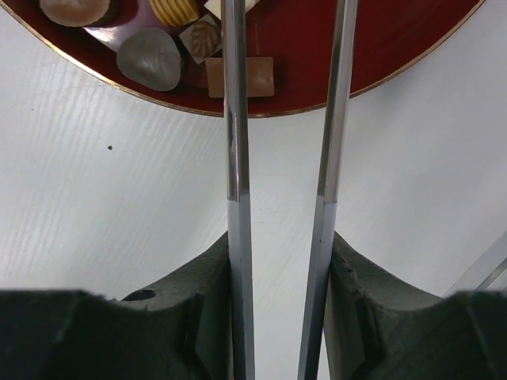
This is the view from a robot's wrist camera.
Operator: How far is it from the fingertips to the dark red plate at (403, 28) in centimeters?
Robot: 13.5
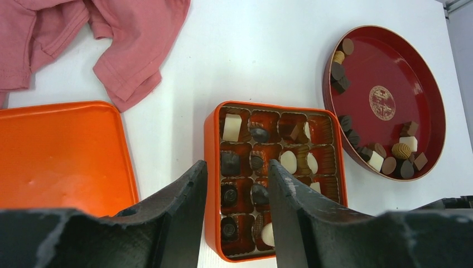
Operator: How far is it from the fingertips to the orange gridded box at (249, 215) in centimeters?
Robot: 17.5
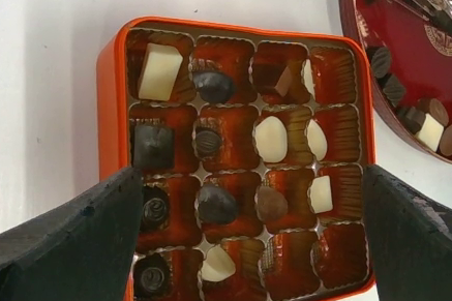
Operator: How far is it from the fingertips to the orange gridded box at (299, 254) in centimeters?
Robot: 17.4
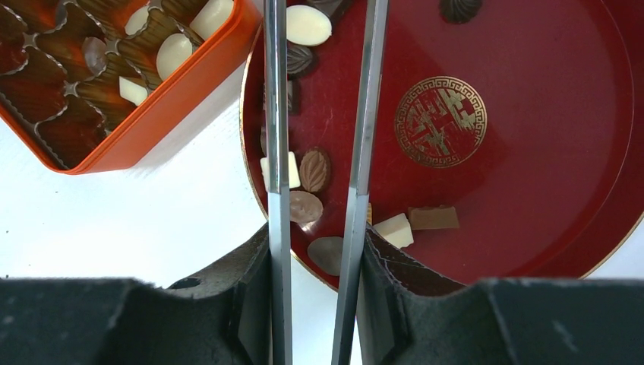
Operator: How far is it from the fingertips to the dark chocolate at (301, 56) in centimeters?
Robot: 14.5
